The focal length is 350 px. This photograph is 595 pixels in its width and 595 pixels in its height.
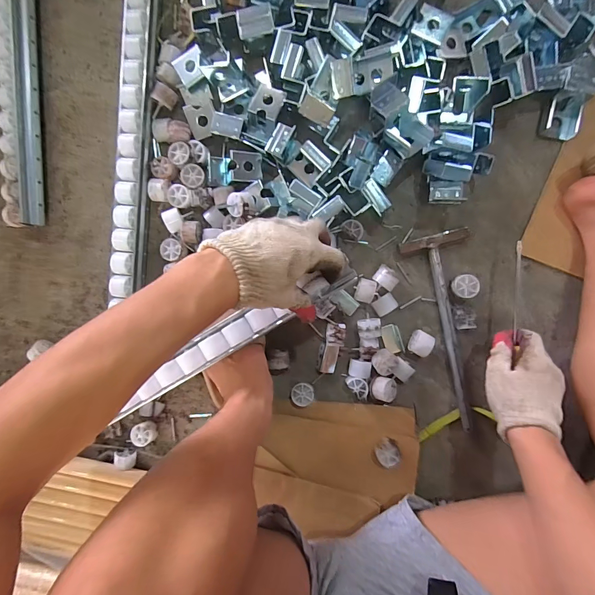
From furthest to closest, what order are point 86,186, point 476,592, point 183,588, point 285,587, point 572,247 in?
point 86,186, point 572,247, point 476,592, point 285,587, point 183,588

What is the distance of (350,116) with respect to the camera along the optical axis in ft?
1.740

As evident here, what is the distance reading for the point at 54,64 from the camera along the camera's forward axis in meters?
0.555

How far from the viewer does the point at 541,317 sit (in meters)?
0.534

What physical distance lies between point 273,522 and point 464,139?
1.815 ft

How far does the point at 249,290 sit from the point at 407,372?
0.330 metres

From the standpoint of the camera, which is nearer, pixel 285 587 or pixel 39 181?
pixel 285 587

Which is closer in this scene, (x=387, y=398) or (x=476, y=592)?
(x=476, y=592)

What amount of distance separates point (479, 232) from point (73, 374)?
0.535m

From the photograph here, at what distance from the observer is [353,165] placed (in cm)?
51.5

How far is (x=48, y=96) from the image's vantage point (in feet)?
1.819

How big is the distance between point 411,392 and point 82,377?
1.483 ft

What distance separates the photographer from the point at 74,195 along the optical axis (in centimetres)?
56.6

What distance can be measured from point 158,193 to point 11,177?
0.218 meters

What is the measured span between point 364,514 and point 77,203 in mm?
669

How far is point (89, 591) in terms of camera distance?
182mm

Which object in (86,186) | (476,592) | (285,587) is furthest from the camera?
(86,186)

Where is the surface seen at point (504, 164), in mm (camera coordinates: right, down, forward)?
(311, -200, 526)

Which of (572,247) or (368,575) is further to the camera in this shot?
(572,247)

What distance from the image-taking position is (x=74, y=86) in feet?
1.820

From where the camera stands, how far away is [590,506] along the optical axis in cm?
35.3

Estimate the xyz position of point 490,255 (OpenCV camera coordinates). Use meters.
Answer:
(0.290, -0.064, 0.526)

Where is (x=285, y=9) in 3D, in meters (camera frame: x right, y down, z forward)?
(-0.018, -0.423, 0.510)
